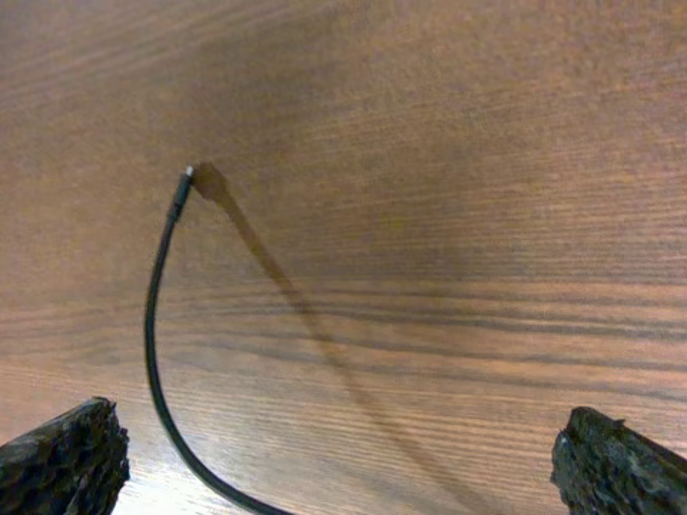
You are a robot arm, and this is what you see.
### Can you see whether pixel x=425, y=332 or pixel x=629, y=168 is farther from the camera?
pixel x=425, y=332

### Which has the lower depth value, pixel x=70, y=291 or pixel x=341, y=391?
pixel x=341, y=391

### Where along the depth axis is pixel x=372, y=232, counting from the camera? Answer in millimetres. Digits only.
197

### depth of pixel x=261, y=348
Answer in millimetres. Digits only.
218

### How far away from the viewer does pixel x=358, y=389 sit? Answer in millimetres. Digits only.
194

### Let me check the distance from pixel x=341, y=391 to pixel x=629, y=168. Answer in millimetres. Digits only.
138

